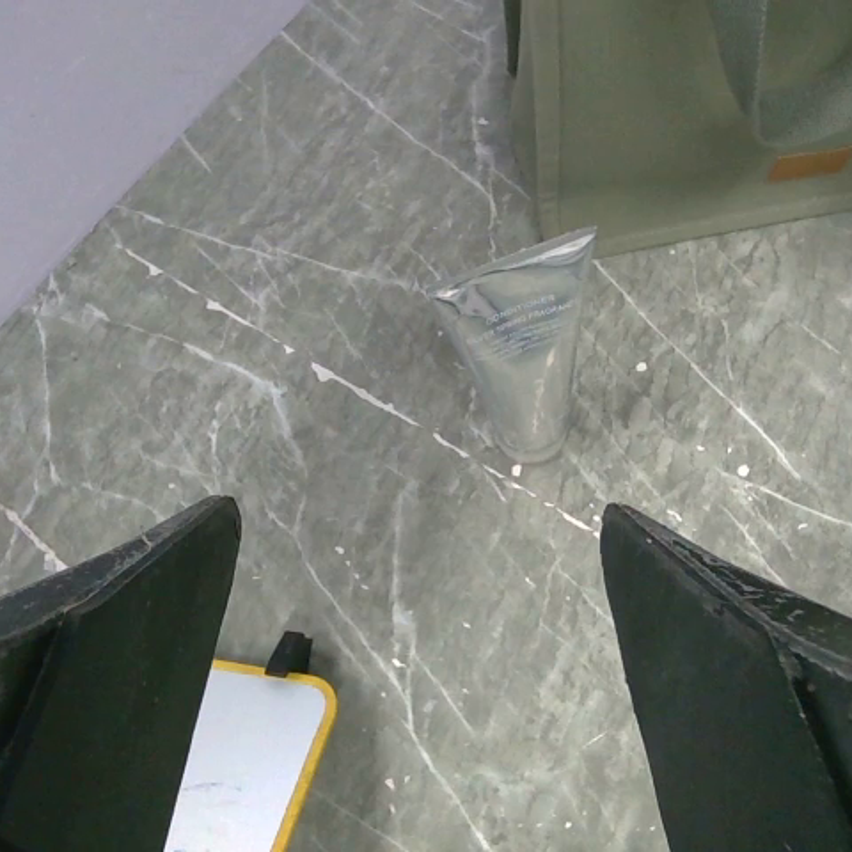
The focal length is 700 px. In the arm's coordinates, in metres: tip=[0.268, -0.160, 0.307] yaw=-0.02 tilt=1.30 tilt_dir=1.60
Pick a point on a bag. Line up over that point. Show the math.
Bag: at (677, 119)
Spot straight below the gripper: (525, 663)
Error right in the image ≈ 0.116 m
Error up in the image ≈ 0.298 m
Image right, in the arm's axes = (cos(yaw), sin(yaw)) = (cos(-0.02), sin(-0.02)) = (1.000, -0.020)
Image up, in the arm's axes = (-sin(yaw), cos(yaw)) = (0.020, 1.000)
Move = error right × image right + error up × image up = 0.116 × (1.000, -0.020) + 0.298 × (0.020, 1.000) = (0.122, 0.296) m
New position = tip + move = (0.268, -0.160) + (0.122, 0.296) = (0.390, 0.136) m
Length of the move = √(0.122² + 0.296²) = 0.320 m
Already lined up (within 0.02 m)? 0.320 ≥ 0.02, so no
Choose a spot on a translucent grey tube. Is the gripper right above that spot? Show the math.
Translucent grey tube: at (510, 315)
Spot straight below the gripper: (525, 663)
Error right in the image ≈ 0.012 m, after correcting for the viewing angle (in raw pixels, the point is left of the landing spot)
Error up in the image ≈ 0.133 m
Image right, in the arm's axes = (cos(yaw), sin(yaw)) = (cos(-0.02), sin(-0.02)) = (1.000, -0.020)
Image up, in the arm's axes = (-sin(yaw), cos(yaw)) = (0.020, 1.000)
Move = error right × image right + error up × image up = 0.012 × (1.000, -0.020) + 0.133 × (0.020, 1.000) = (0.015, 0.133) m
New position = tip + move = (0.268, -0.160) + (0.015, 0.133) = (0.283, -0.027) m
Length of the move = √(0.015² + 0.133²) = 0.134 m
Lined up (within 0.02 m)? 0.134 ≥ 0.02, so no
